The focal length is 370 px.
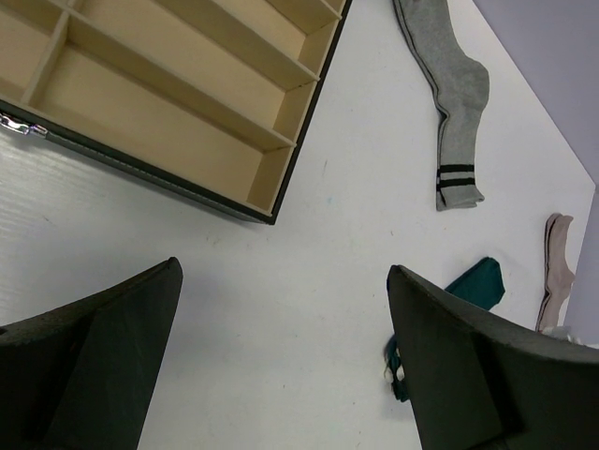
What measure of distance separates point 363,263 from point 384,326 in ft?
0.293

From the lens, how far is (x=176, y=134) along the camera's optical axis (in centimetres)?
27.7

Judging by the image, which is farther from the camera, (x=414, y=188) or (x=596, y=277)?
(x=596, y=277)

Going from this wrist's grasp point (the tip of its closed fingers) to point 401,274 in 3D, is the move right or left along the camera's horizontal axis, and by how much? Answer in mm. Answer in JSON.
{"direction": "right", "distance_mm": 44}

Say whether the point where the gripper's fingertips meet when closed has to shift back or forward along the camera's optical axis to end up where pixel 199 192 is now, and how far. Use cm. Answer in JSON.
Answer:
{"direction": "forward", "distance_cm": 10.1}

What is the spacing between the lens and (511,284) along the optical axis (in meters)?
0.621

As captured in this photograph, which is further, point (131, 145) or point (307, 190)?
point (307, 190)

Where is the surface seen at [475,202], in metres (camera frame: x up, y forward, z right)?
(0.035, 0.502, 0.245)

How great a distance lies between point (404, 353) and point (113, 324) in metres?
0.093

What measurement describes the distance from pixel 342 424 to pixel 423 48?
17.45 inches

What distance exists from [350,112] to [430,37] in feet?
0.508

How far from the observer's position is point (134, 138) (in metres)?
0.261

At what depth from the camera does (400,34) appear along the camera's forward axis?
412mm

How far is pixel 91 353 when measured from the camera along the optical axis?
8.6 centimetres

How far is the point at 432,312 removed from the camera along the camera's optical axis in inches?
3.94

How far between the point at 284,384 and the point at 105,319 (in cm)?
30.3

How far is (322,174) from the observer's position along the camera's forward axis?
0.366 meters

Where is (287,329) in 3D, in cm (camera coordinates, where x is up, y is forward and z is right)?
(-10.0, 35.8, -1.0)

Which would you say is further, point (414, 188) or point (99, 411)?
point (414, 188)

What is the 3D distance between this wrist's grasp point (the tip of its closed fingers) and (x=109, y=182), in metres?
0.174

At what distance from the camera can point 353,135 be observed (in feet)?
1.262

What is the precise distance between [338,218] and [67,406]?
12.66 inches

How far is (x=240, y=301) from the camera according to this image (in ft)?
1.067

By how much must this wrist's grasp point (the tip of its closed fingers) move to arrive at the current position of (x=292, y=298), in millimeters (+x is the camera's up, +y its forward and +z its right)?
(-52, 208, 0)

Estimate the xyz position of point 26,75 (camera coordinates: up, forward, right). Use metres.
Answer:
(0.094, 0.223, -0.167)

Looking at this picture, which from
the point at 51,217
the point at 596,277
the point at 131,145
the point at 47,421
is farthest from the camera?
the point at 596,277

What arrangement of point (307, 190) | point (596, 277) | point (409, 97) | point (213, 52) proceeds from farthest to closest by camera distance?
1. point (596, 277)
2. point (409, 97)
3. point (307, 190)
4. point (213, 52)
